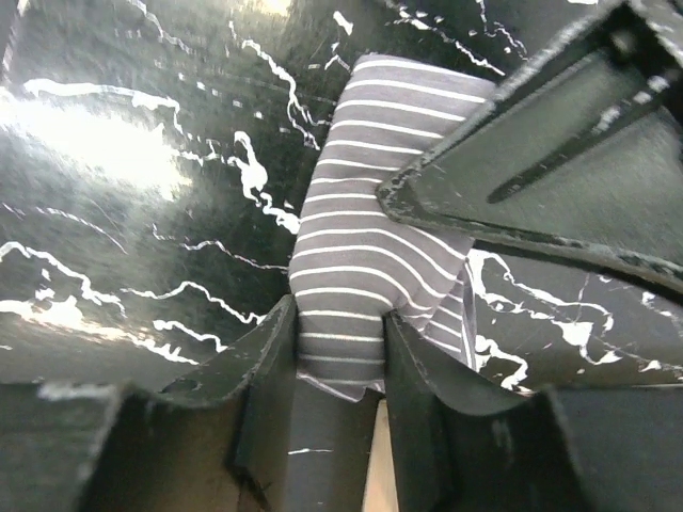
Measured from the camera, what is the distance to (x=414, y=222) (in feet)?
0.42

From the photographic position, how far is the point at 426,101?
13.0 centimetres

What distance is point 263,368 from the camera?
0.293ft

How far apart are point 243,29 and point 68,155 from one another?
0.231ft

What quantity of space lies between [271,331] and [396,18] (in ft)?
0.40

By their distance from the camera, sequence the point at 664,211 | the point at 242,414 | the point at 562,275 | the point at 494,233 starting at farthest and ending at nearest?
1. the point at 562,275
2. the point at 494,233
3. the point at 664,211
4. the point at 242,414

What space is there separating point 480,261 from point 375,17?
107 millimetres

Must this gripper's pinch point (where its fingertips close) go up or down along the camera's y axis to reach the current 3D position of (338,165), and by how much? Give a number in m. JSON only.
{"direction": "up", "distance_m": 0.050}

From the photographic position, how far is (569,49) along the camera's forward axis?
10.1 cm

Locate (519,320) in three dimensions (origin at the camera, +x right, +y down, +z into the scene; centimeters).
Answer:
(8.2, 2.9, 19.8)

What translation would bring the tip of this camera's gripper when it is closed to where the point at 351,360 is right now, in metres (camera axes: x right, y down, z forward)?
(0.004, 0.013, -0.012)

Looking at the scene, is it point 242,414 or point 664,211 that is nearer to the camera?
point 242,414

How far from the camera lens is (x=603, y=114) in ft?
0.33

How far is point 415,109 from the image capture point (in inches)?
5.13

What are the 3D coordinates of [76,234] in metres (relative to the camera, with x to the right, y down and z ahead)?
(-0.090, -0.009, 0.138)

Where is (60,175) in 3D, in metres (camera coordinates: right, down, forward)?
(-0.092, -0.027, 0.134)

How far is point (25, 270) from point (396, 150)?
0.13 m

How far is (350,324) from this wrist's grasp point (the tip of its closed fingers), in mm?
15

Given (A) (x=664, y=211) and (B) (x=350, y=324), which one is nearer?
(A) (x=664, y=211)

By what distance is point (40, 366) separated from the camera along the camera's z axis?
0.473 ft

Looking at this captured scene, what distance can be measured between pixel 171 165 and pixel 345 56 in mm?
73

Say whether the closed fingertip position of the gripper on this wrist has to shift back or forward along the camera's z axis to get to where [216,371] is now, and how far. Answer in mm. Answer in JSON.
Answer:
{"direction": "back", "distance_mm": 63}

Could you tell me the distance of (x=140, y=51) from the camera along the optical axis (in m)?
0.13

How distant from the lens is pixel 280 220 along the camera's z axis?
0.16 m

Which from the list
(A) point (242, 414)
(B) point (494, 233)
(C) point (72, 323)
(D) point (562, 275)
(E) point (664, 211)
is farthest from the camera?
(D) point (562, 275)

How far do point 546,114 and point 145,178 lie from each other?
0.411ft

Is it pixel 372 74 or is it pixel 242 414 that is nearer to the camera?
pixel 242 414
